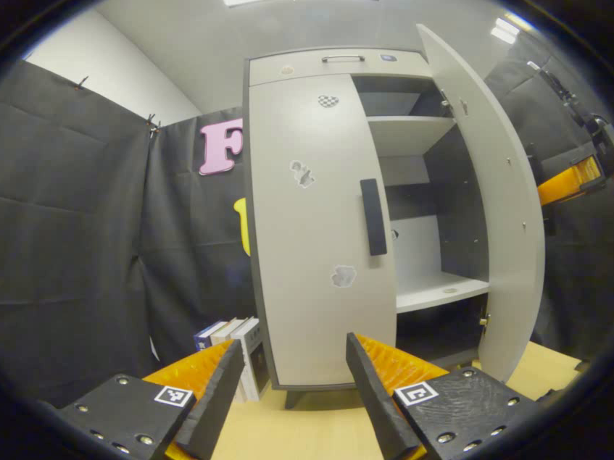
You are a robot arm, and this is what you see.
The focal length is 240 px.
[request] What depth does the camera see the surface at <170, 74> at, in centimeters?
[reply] It's 152.5 cm away.
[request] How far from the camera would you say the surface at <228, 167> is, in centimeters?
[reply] That's 100.8 cm.
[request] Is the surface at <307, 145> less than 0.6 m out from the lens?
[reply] Yes.
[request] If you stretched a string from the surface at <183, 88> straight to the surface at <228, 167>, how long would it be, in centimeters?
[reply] That's roughly 194.9 cm.
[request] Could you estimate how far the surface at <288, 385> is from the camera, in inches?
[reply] Depth: 16.2 in.
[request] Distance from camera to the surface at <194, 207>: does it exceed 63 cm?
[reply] Yes.
